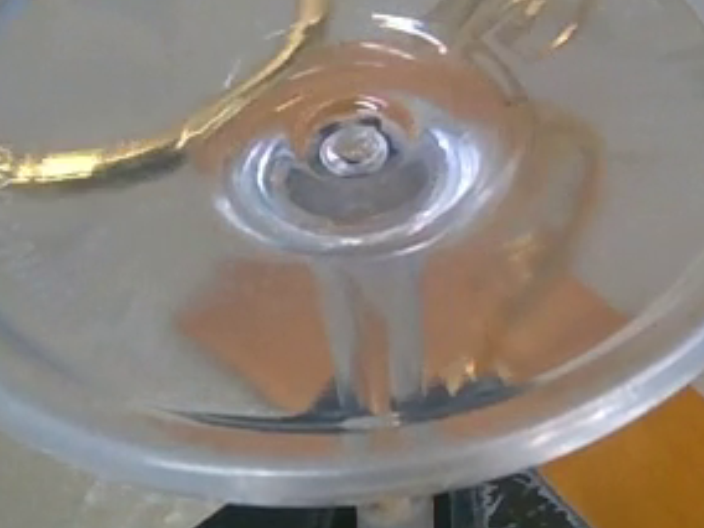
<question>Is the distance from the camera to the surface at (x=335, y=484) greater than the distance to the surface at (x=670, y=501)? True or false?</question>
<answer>False</answer>
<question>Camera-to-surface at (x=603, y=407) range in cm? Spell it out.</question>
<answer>Ten centimetres</answer>
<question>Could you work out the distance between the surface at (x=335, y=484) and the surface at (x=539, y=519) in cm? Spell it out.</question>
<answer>Two centimetres</answer>
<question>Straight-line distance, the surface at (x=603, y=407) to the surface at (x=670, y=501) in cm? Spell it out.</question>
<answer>Thirty-three centimetres</answer>
